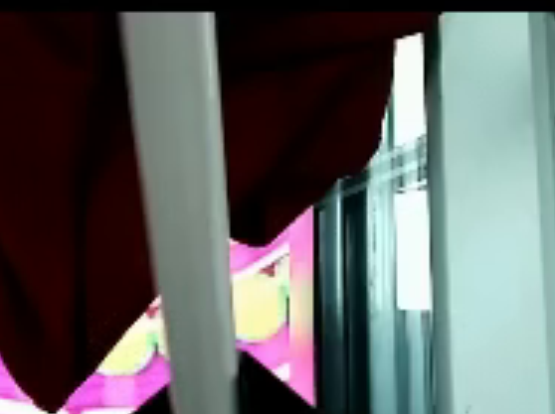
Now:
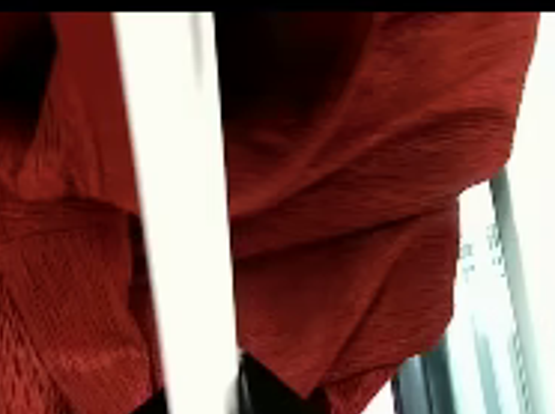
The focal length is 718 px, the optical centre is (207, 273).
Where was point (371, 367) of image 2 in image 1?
[302, 183]
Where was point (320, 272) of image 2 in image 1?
[272, 88]
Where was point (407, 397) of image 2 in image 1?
[328, 222]
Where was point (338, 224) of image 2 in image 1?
[294, 46]
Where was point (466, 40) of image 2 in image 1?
out of view
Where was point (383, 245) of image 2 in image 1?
[330, 71]
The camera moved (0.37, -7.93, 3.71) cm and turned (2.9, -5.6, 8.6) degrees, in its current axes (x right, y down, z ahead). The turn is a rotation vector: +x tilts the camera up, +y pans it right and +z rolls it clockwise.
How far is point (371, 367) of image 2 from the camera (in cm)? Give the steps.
Match in image 1: (302, 183)
Lens distortion: small
Without the rotation = (302, 183) rotated by (-2.9, 5.6, -8.6) degrees = (361, 200)
Shift in y = 200 − 367 = -167 px
Pixels from centre = 200 − 273 = -73 px
Depth = (focal length × move down − pixels from centre × move ahead) / shift = (718 × (-7.93) − (-73) × 3.71) / (-167) = (-5693.74 − (-270.83)) / (-167) = -5422.91 / (-167) = 32.5 cm
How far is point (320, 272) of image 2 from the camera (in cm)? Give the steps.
Match in image 1: (272, 88)
Lens distortion: small
Without the rotation = (272, 88) rotated by (-2.9, 5.6, -8.6) degrees = (316, 111)
Shift in y = 111 − 272 = -161 px
Pixels from centre = 111 − 273 = -162 px
Depth = (focal length × move down − pixels from centre × move ahead) / shift = (718 × (-7.93) − (-162) × 3.71) / (-161) = (-5693.74 − (-601.02)) / (-161) = -5092.72 / (-161) = 31.6 cm
